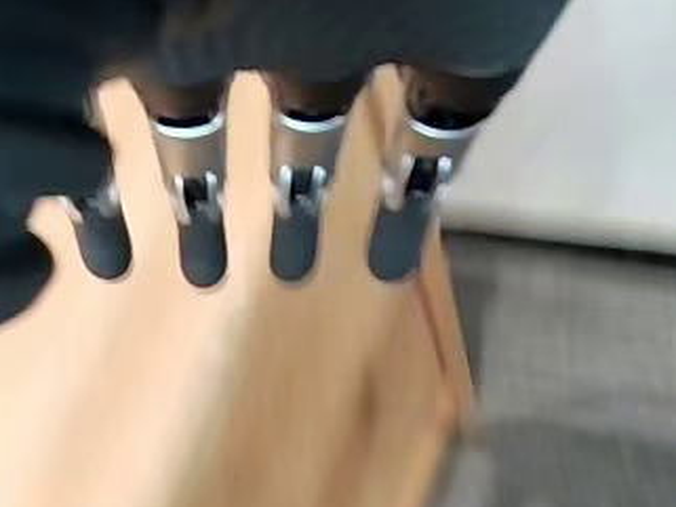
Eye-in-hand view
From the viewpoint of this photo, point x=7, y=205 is 5.8 centimetres away.
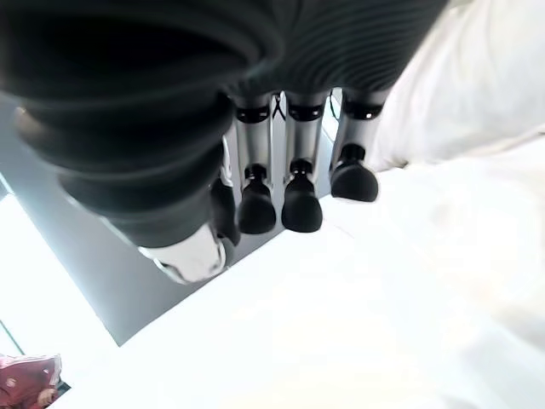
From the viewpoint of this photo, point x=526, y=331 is 19.7 centimetres away.
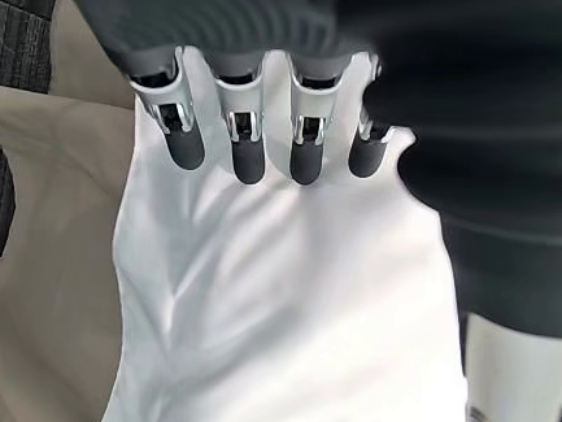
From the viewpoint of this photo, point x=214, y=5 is 7.1 centimetres away.
